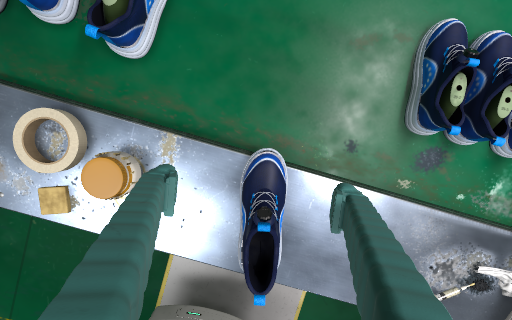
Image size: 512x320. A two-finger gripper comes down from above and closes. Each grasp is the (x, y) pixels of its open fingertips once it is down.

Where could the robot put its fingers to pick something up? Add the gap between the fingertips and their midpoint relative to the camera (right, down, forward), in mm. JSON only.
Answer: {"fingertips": [[35, 200], [76, 198]], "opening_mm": 74, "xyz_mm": [-365, 73, 519]}

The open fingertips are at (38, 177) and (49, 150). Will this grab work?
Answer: Yes

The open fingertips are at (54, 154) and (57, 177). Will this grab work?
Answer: Yes

